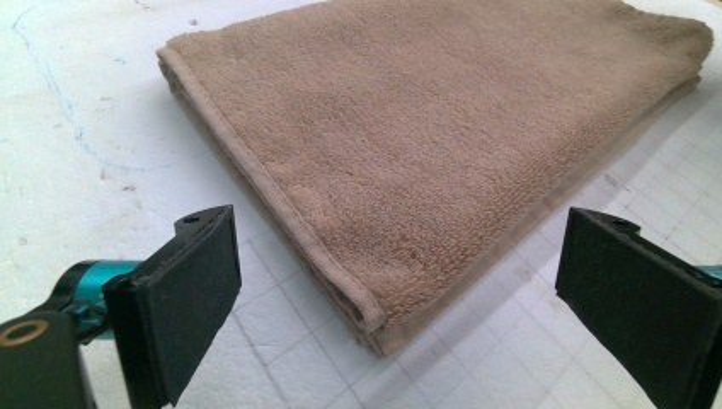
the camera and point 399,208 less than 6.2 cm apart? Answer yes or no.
No.
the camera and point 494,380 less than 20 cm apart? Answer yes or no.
Yes.
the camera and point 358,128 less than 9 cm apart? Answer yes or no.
No.
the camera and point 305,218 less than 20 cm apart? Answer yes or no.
Yes.
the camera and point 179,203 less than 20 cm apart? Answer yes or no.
Yes.
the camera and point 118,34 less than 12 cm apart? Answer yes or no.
No.
